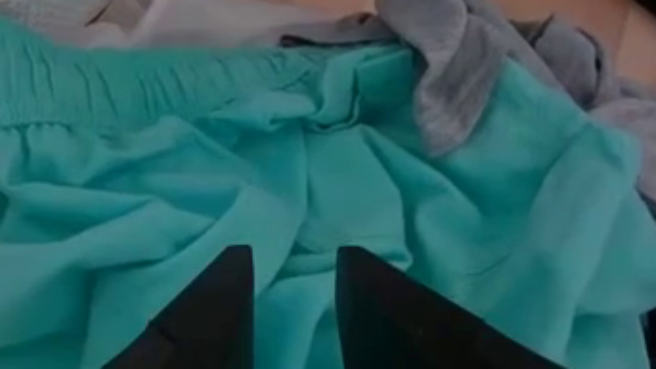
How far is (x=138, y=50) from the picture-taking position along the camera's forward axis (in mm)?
273

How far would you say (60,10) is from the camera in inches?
10.38

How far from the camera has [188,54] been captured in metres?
0.287

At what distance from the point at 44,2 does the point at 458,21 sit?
0.177 m

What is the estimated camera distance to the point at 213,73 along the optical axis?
281mm

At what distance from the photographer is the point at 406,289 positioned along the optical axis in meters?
0.088

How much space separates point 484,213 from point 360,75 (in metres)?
0.079

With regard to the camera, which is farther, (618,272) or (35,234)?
(618,272)

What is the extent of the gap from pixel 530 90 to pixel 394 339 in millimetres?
224

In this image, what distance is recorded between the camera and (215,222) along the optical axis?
20.6cm

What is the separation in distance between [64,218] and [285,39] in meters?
0.180

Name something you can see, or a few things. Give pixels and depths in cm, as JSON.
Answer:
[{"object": "cloth", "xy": [293, 278], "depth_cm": 21.8}]

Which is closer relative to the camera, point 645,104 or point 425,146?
point 425,146

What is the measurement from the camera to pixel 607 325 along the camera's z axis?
0.248 m

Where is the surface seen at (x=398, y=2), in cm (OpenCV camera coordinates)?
(3.2, -8.4, 29.1)

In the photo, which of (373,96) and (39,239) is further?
(373,96)

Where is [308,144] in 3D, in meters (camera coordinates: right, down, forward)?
(-0.009, -0.018, 0.274)

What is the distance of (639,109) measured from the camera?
35.2 centimetres
